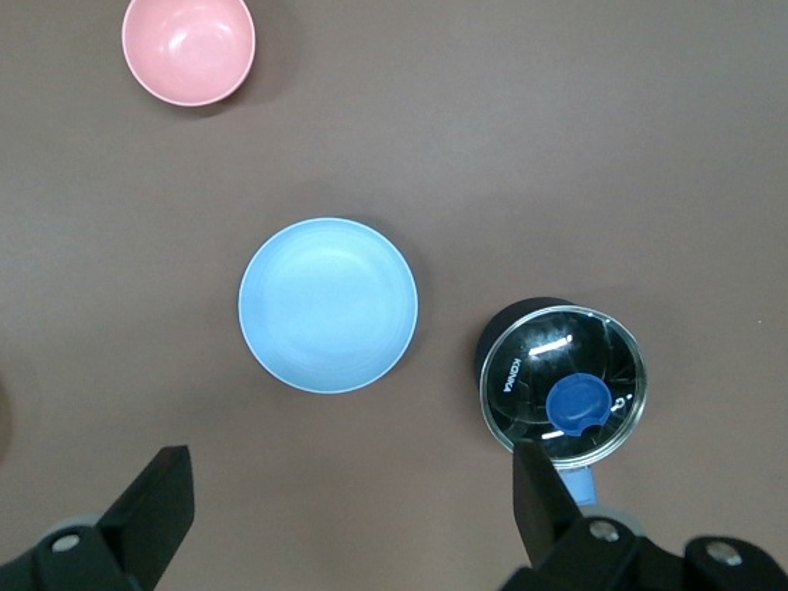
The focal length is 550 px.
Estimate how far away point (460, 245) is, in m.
0.63
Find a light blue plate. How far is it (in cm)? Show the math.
Position in the image: (327, 294)
Edge pixels: (239, 306), (417, 306)
Span in the image = 417 - 239 = 178 px
Real span ≈ 19.9 cm
Depth = focal length * real span / span in the image = 550 * 19.9 / 178 = 61.5 cm
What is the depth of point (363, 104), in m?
0.61
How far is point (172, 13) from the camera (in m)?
0.58
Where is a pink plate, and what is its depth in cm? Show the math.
Position in the image: (186, 21)
Edge pixels: (123, 38), (253, 38)
Span in the image = 253 - 123 = 130 px
Real span ≈ 13.5 cm
Depth = focal length * real span / span in the image = 550 * 13.5 / 130 = 57.1 cm
